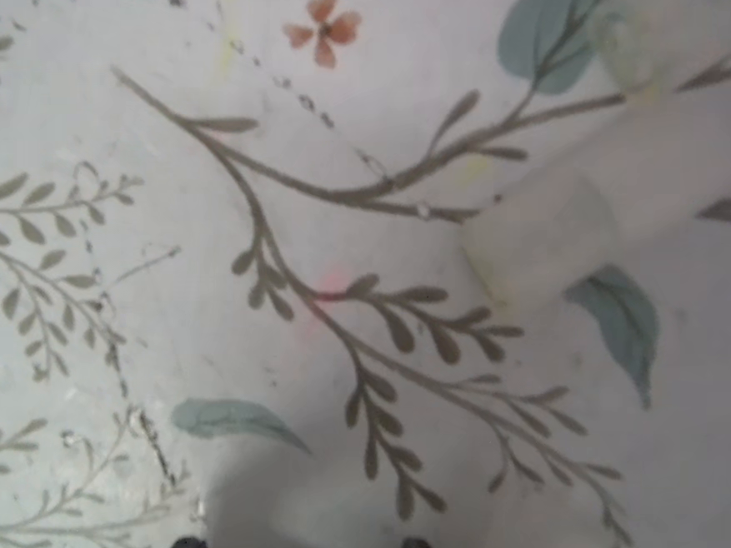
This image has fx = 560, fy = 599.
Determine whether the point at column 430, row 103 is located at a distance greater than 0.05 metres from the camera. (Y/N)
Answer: Y
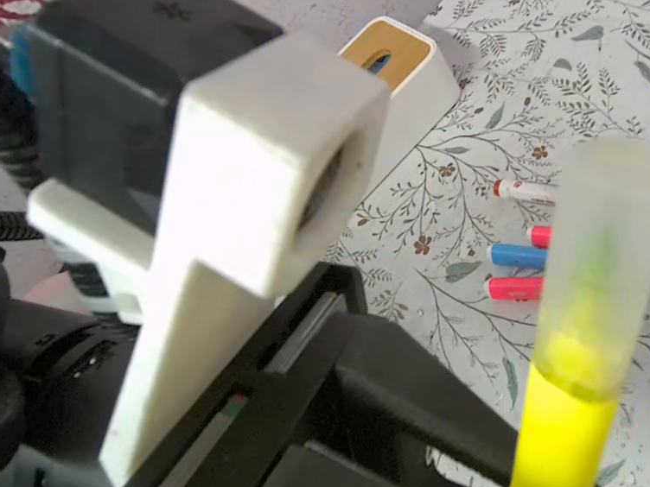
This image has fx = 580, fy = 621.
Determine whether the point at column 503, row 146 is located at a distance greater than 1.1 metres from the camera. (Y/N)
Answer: N
